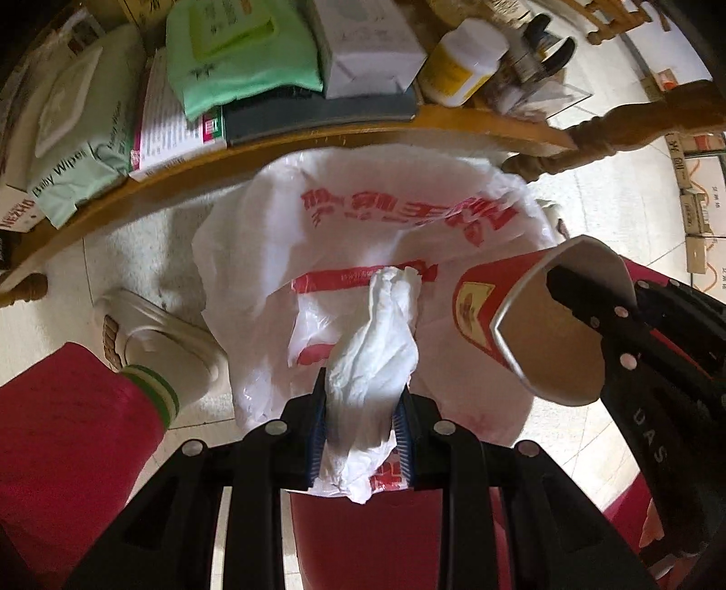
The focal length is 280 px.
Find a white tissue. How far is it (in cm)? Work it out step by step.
Location: (374, 359)
Edge pixels: (327, 370), (402, 389)
Apparent size = sqrt((402 - 327)^2 + (389 - 370)^2) = 77 px
Physical size ≈ 2.7 cm
Depth = focal length * physical size / apparent size = 280 * 2.7 / 77 = 9.8 cm
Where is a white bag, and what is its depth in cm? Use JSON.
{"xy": [321, 218], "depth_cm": 22.7}
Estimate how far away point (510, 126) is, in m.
0.215
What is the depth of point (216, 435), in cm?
37.0
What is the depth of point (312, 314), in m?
0.349
